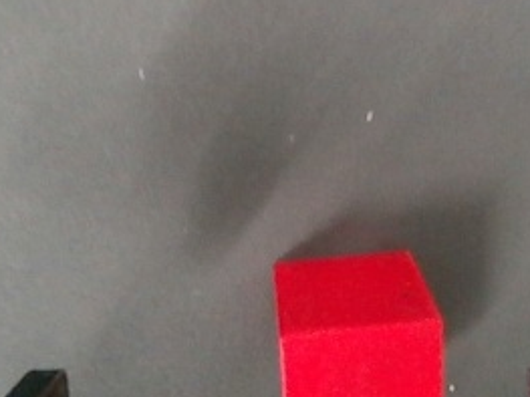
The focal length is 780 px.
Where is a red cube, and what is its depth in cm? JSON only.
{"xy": [361, 333], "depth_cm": 16.3}
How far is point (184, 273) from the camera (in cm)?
19.3
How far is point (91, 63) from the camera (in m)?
0.176
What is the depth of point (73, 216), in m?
0.185
